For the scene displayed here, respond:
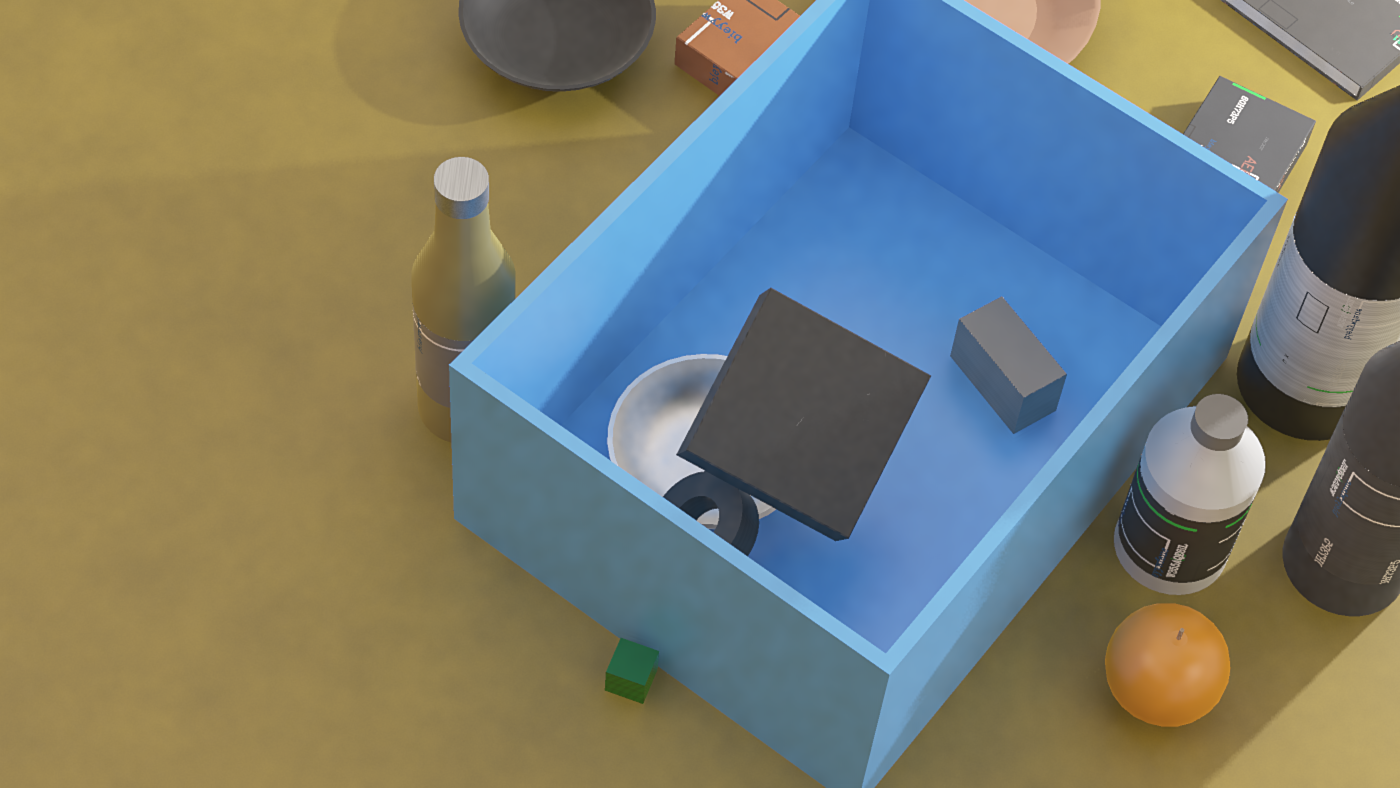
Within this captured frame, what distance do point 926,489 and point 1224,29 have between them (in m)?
0.434

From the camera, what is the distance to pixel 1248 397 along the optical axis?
5.903ft

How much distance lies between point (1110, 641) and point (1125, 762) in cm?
7.1

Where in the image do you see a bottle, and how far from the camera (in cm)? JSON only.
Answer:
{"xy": [455, 284], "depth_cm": 162.6}

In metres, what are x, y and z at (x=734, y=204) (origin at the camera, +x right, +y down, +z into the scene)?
(0.022, -0.118, 1.800)

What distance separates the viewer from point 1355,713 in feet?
5.554

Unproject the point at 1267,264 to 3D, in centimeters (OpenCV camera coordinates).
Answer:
(36.7, -8.4, 186.4)

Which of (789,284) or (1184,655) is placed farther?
(789,284)

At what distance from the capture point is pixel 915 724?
1644 mm

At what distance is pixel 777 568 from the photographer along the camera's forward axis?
67.71 inches

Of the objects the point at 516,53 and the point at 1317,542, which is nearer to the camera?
the point at 1317,542

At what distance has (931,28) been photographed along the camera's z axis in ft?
5.812

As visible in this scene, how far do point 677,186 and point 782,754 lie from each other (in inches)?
13.30

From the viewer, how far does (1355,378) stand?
1734 mm

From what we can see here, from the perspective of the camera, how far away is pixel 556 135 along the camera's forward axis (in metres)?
1.888

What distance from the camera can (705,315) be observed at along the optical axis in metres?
1.814

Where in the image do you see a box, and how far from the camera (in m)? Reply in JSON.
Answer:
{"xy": [804, 415], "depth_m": 1.635}

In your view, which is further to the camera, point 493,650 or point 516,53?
point 516,53

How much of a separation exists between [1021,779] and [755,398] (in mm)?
269
